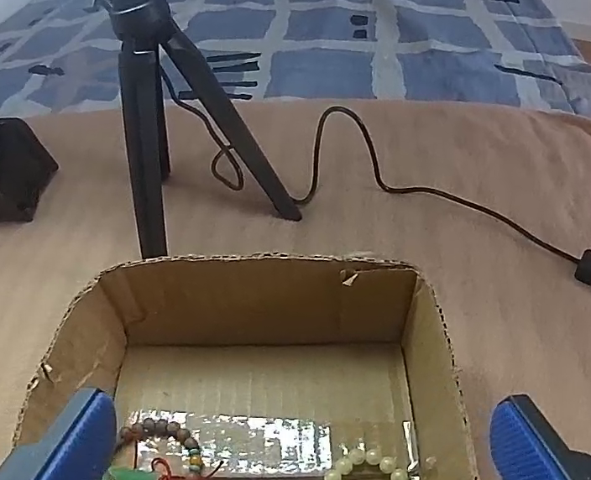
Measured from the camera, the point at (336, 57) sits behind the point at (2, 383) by 11.4 inches.
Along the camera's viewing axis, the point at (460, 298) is 11.7 inches out.
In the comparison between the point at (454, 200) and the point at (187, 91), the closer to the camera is the point at (454, 200).
